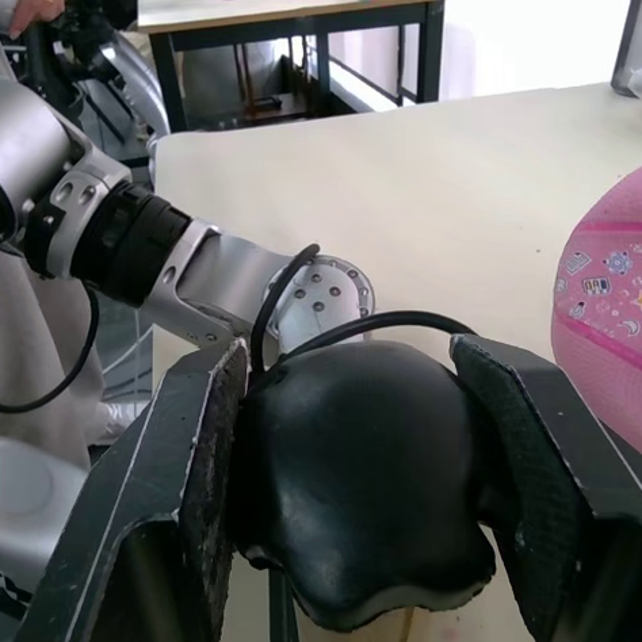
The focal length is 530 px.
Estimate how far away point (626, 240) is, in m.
0.22
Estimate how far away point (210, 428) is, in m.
0.07
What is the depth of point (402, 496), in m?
0.07
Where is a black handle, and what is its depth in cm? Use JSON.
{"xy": [366, 503], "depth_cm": 6.8}
